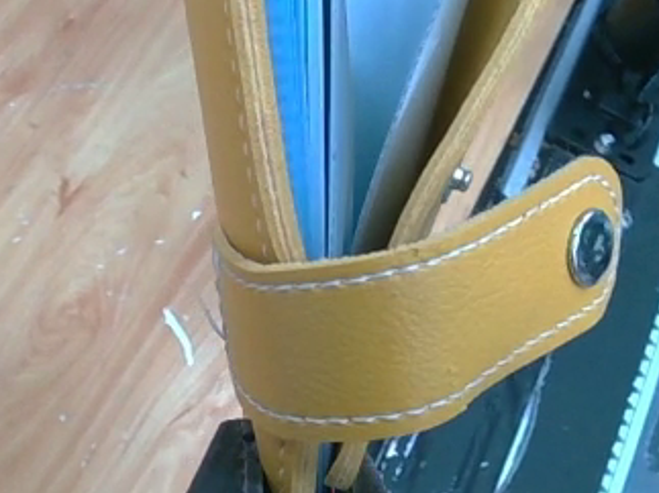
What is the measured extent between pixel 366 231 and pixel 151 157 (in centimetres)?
41.2

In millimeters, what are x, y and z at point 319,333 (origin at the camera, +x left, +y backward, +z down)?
(1, -96, 10)

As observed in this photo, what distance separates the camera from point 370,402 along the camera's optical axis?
0.317ft

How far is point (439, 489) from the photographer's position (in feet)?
1.50

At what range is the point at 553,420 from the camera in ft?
1.60

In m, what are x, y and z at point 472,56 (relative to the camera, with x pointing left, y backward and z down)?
(-0.017, -0.109, -0.022)

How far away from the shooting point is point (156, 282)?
47.1 centimetres

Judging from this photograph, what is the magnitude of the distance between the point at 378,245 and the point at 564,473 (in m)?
0.41

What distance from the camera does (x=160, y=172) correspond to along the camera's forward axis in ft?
1.64

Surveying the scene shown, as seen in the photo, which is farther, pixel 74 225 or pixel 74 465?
pixel 74 225

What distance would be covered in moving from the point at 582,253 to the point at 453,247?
1.9cm

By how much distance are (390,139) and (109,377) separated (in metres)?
0.36

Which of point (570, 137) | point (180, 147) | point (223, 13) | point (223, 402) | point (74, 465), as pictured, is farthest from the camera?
point (570, 137)

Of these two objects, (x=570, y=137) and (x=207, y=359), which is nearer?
(x=207, y=359)

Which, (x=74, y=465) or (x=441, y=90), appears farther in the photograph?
(x=74, y=465)

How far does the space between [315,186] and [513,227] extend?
0.02m

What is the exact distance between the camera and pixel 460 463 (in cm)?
46.6

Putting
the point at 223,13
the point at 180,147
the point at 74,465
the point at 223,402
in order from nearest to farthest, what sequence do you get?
the point at 223,13
the point at 74,465
the point at 223,402
the point at 180,147

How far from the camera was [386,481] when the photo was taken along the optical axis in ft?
1.49

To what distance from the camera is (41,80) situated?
50.6 centimetres

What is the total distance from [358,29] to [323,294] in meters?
0.03

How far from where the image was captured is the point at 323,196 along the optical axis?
102 mm

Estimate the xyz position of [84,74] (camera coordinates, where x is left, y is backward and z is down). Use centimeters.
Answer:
(14.1, -51.4, -9.7)
